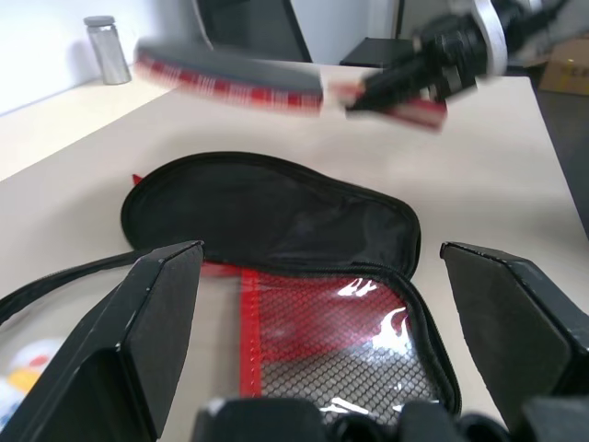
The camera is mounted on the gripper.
larger camera distance the surface at column 348, row 374 or the surface at column 381, row 255 - the surface at column 381, row 255
more distant of the surface at column 242, row 352 / the surface at column 136, row 176 - the surface at column 136, row 176
distance from camera to the surface at column 496, row 376 - 76 millimeters
camera depth of the surface at column 419, row 343 - 223 millimeters
depth to the surface at column 365, row 366 - 214 millimeters
